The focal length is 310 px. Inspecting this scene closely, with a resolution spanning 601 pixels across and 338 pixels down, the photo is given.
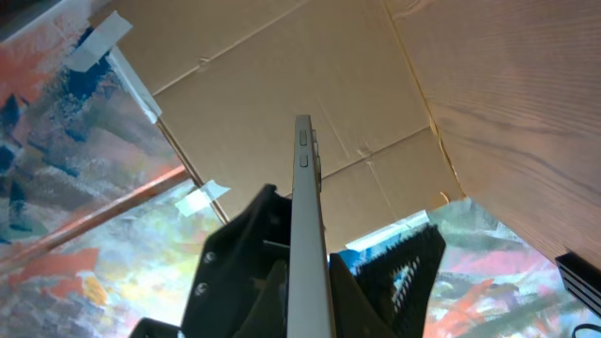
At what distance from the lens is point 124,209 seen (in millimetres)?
842

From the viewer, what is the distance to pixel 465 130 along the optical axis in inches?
22.33

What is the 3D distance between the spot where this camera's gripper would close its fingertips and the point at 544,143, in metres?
0.394

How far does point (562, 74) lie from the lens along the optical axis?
11.01 inches

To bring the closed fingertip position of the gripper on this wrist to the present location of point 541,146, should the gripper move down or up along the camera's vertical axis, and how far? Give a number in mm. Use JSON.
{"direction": "up", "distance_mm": 59}

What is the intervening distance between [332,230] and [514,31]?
24.47 inches

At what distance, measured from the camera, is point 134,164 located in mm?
797

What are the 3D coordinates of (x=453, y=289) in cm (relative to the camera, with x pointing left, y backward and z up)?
(-46.1, -89.6, -36.3)

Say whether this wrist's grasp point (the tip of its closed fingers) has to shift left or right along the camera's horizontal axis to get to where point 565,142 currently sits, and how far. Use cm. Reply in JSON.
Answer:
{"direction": "right", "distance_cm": 28.3}

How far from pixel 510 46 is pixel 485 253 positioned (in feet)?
2.337

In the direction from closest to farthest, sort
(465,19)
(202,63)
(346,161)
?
(465,19) < (202,63) < (346,161)

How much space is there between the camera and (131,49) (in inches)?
27.59

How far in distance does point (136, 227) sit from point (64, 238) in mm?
226

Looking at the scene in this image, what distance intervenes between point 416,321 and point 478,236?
82.2cm

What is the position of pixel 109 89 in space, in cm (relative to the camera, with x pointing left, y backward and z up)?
(45.8, -73.5, 18.9)

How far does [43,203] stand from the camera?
2.768ft

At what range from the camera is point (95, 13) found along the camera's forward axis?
2.235 ft

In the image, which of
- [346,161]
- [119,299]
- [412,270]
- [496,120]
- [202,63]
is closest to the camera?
[412,270]

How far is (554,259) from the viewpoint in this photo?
43.1 centimetres

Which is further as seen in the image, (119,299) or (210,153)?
(119,299)

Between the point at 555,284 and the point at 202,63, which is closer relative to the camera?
the point at 202,63

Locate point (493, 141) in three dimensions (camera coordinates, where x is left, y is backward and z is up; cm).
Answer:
(-30.7, -47.4, 4.1)

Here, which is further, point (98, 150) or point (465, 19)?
point (98, 150)

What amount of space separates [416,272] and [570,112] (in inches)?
10.54

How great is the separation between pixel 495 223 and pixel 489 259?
115 millimetres

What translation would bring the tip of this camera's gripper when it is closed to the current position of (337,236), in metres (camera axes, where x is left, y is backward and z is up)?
(-0.110, -0.745, -0.155)

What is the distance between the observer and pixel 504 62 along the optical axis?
1.159 ft
